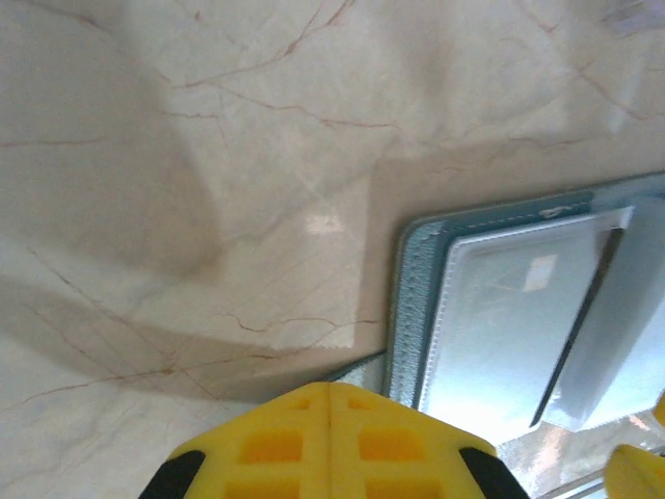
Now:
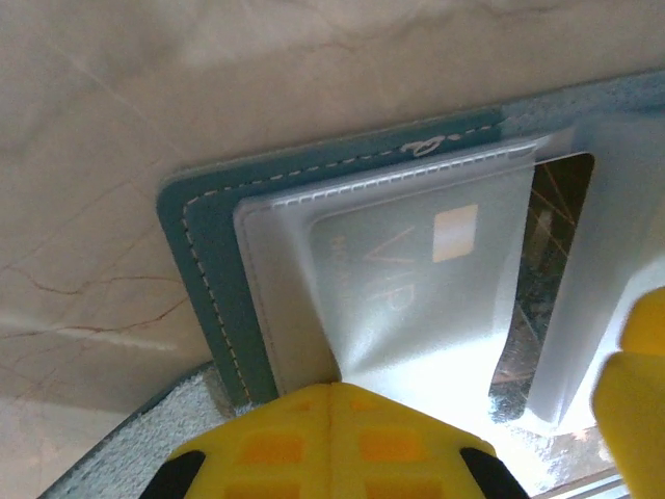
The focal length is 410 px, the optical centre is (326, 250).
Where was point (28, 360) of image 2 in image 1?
[217, 380]
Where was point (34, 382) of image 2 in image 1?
[215, 397]
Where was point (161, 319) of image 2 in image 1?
[309, 348]
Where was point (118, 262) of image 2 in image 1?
[295, 308]
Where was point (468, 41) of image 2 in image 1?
[525, 162]
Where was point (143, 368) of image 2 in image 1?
[287, 386]
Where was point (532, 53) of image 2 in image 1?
[561, 166]
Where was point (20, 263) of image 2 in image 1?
[236, 310]
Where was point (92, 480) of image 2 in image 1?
hidden
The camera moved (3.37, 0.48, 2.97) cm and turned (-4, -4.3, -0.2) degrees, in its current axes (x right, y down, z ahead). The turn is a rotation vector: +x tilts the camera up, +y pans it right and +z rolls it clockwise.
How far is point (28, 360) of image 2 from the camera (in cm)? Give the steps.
Match in image 1: (217, 380)
Lens distortion: small
With the camera's turn undone = (217, 380) rotated by (4, 4.3, 0.2) degrees = (251, 347)
Disparity in x = 251 - 28 = 223 px
Pixels from centre = 251 - 326 = -75 px
Depth = (focal length * move right - pixels from centre * move ahead) / disparity = (410 * 3.37 - (-75) * 2.97) / 223 = (1381.7 - (-222.75)) / 223 = 1604.45 / 223 = 7.2 cm
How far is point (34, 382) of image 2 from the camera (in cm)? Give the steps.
Match in image 1: (215, 397)
Lens distortion: small
With the camera's turn undone = (215, 397) rotated by (4, 4.3, 0.2) degrees = (249, 363)
Disparity in x = 249 - 34 = 215 px
Pixels from centre = 249 - 326 = -77 px
Depth = (focal length * move right - pixels from centre * move ahead) / disparity = (410 * 3.37 - (-77) * 2.97) / 215 = (1381.7 - (-228.69)) / 215 = 1610.39 / 215 = 7.5 cm
